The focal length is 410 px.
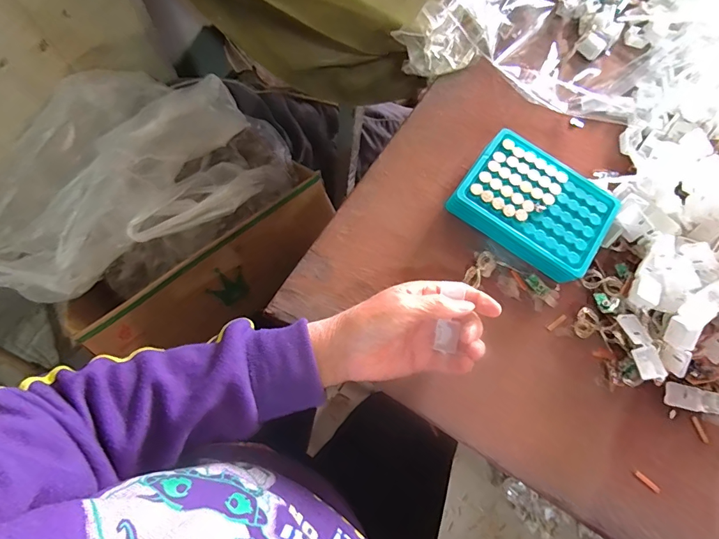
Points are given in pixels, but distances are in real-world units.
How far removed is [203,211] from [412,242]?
0.964 ft

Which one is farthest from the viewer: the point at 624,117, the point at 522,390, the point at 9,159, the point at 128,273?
the point at 128,273

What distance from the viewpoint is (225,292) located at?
2.115 ft

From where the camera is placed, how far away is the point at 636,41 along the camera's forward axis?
486mm

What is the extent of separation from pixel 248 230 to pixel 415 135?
0.319 metres

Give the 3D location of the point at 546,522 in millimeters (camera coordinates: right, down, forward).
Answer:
(429, 580, 932)

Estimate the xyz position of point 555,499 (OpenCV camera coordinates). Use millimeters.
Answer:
(160, 187, 330)

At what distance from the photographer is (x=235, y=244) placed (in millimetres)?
625

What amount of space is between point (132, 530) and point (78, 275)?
52.6 centimetres

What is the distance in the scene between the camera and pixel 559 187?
0.375 meters

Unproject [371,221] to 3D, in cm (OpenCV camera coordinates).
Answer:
(1.2, -4.6, 38.7)

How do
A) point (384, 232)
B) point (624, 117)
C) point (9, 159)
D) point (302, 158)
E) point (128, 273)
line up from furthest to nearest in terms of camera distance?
point (302, 158) → point (128, 273) → point (9, 159) → point (624, 117) → point (384, 232)

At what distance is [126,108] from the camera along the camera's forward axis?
63.8 cm

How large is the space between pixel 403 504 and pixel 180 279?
1.437ft

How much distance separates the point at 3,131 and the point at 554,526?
1.280 metres

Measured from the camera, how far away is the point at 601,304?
1.221ft

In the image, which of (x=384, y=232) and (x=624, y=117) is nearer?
(x=384, y=232)

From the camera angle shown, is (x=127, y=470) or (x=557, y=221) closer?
(x=127, y=470)

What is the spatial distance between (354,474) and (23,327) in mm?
1013

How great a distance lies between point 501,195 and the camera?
368mm

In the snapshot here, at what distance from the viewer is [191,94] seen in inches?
23.82

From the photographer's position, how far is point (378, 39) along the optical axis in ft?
1.459

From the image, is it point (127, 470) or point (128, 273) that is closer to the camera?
point (127, 470)
